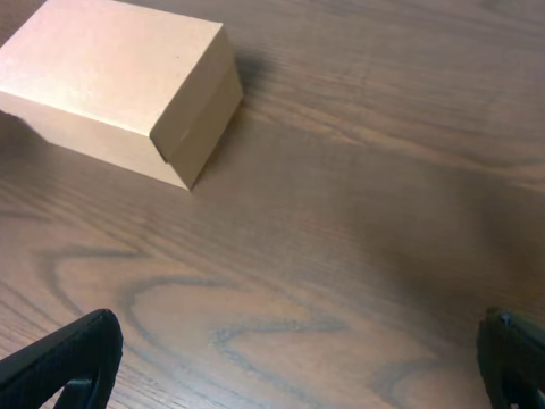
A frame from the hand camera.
<question>Could you estimate how far pixel (x=472, y=116) is from the camera (inches)? Roughly is fine. Digits only.</question>
<answer>15</answer>
<question>How far is it from pixel (x=497, y=214) over to pixel (x=223, y=238) (inches)? Roughly is fine. Digits only.</question>
<answer>10</answer>
<question>In this image, is pixel (x=417, y=156) over 8 in away from the camera?</question>
<answer>Yes.</answer>
<question>Find the distance between pixel (x=438, y=140) and the camera. Give it in inches. Roughly is fine. Digits only.</question>
<answer>15</answer>
<question>Say the depth of pixel (x=223, y=238). Give it in inches. Roughly is fine. Digits only.</question>
<answer>14</answer>
